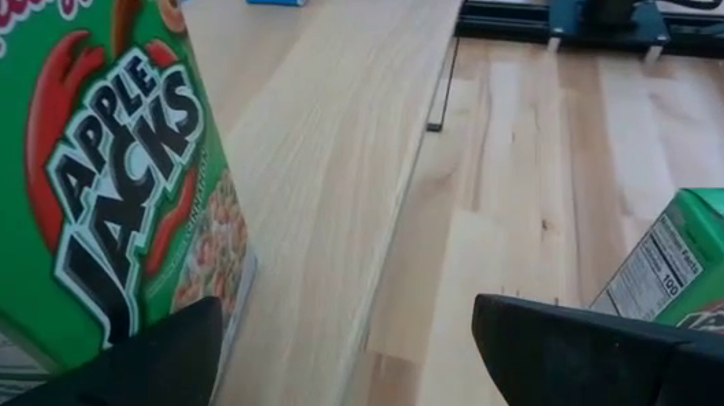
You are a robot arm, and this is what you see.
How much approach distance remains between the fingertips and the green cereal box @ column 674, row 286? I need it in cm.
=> around 9.8 cm
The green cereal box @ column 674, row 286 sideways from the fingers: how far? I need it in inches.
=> right 6.7 in
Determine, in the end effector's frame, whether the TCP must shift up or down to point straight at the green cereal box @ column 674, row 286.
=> down
